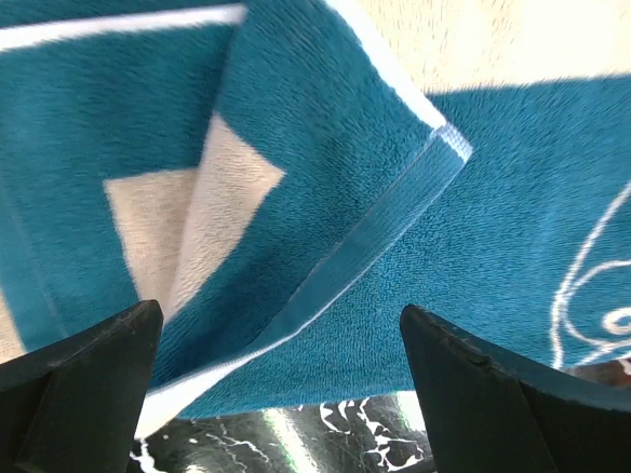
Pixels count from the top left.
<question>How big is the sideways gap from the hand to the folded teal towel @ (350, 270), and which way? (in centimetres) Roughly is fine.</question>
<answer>Right: 3 cm</answer>
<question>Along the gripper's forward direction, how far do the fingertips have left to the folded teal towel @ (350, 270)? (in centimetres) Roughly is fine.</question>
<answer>Approximately 3 cm</answer>
